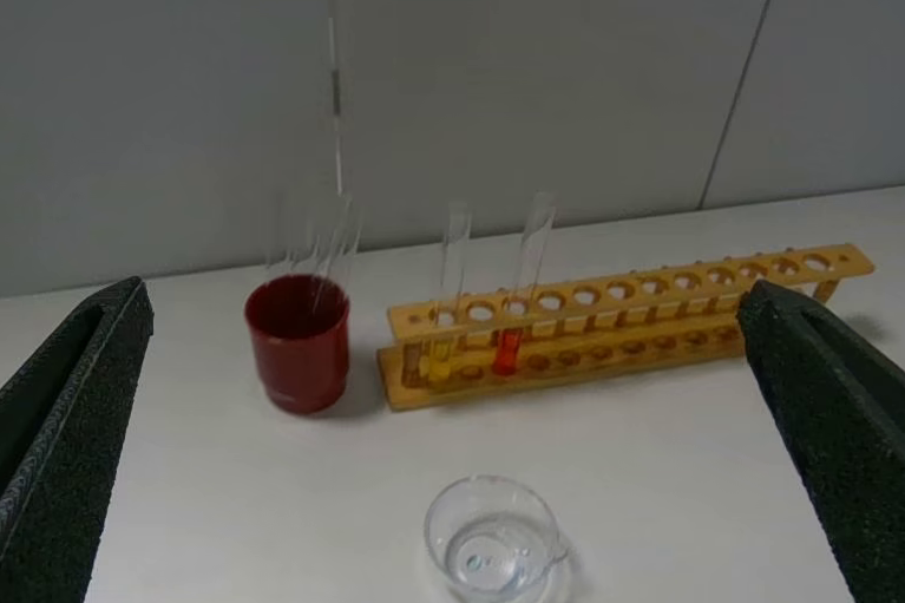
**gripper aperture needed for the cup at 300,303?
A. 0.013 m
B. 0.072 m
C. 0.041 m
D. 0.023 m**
B

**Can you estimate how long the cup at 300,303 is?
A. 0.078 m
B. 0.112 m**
B

